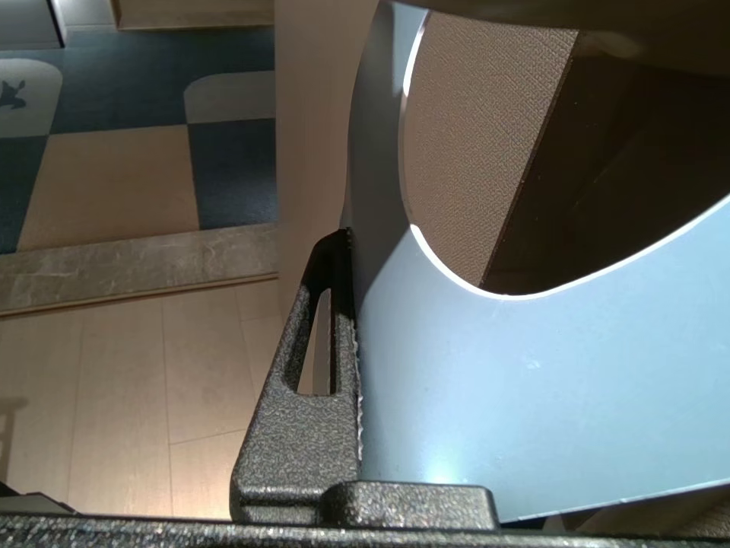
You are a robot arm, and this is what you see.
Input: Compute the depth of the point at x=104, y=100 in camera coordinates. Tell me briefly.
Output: From the viewpoint of this photo, the point at x=104, y=100 is 204.1 centimetres away.
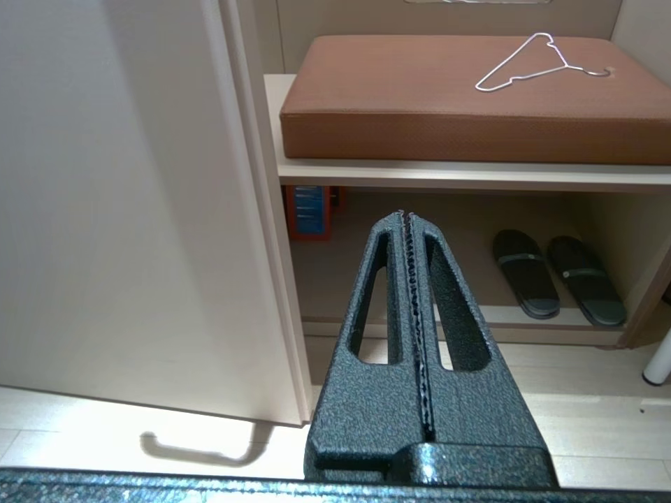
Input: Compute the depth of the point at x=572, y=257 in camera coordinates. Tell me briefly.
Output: From the viewpoint of this photo, the point at x=572, y=257 is 104.3 centimetres away.
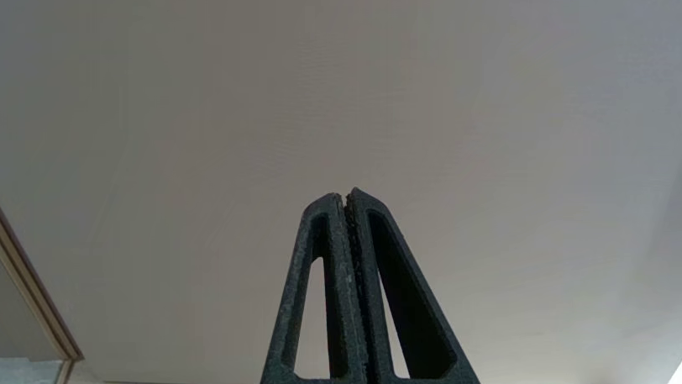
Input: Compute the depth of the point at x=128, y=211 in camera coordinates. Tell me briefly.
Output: From the viewpoint of this photo, the point at x=128, y=211 is 69.1 centimetres away.
